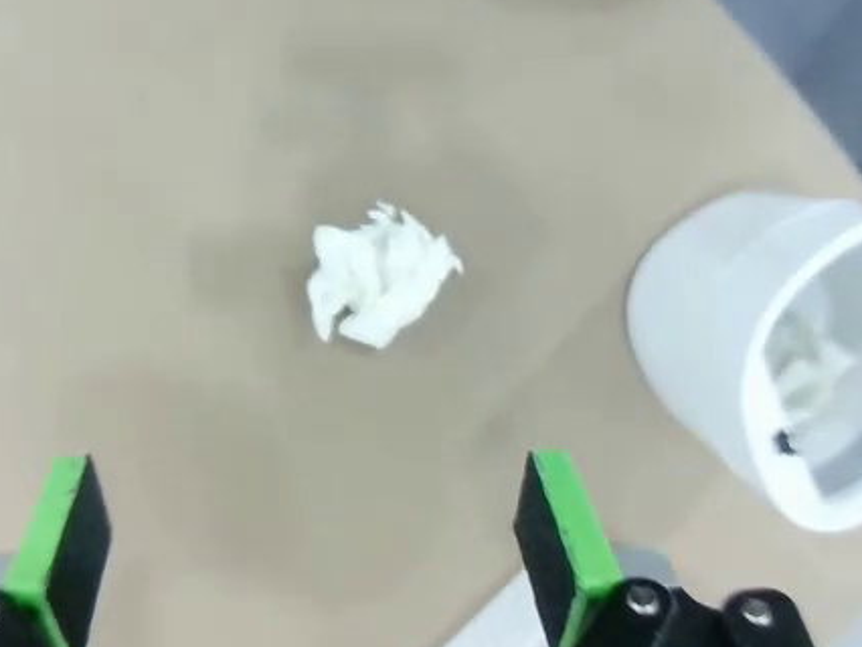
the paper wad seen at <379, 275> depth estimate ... 36.6cm.
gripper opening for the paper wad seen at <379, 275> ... 7.4cm.
